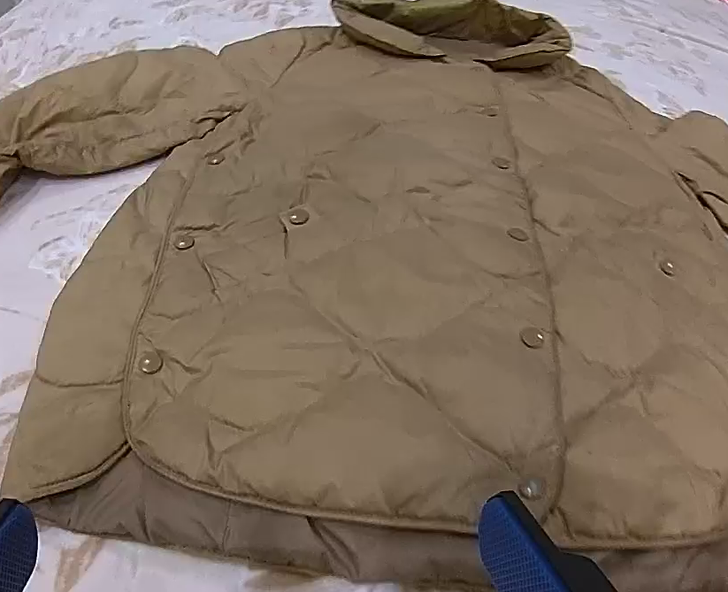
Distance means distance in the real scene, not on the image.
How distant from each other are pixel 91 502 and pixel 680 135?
0.607 metres

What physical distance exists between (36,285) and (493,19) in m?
0.541

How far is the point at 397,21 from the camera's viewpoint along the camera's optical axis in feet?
1.842

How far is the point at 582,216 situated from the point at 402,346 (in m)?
0.190

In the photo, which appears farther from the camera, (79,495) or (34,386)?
(34,386)

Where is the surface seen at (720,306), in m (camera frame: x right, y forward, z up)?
(0.268, 0.347, 0.000)

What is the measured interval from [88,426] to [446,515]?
186mm

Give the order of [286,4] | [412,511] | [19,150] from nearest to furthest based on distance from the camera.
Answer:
[412,511]
[19,150]
[286,4]

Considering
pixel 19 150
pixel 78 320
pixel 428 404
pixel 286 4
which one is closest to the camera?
pixel 428 404

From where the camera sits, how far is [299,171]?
0.392 metres

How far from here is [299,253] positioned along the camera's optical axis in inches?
13.17

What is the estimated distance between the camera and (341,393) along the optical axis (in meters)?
0.267

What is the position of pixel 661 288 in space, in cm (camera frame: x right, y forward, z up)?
(20.9, 34.4, 1.0)

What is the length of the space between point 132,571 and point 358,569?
0.370 feet

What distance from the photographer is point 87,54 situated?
57.6cm

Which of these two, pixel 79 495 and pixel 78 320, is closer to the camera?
pixel 79 495

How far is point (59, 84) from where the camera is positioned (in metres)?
0.444

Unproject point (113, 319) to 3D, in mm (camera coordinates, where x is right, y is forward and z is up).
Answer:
(-147, 301, -12)

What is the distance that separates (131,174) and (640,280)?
0.399 metres

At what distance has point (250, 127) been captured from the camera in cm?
43.2

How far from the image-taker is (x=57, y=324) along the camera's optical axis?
296 millimetres

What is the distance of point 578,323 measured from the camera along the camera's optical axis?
0.309m

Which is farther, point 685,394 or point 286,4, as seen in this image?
point 286,4
